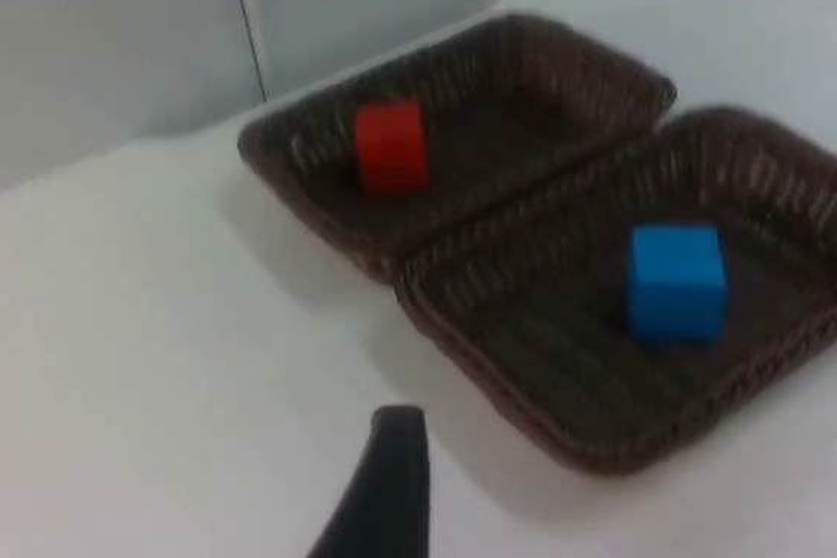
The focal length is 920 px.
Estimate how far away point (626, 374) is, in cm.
53.9
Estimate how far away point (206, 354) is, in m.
0.608
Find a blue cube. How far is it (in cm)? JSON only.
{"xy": [675, 269], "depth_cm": 53.2}
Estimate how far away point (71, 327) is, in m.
0.643
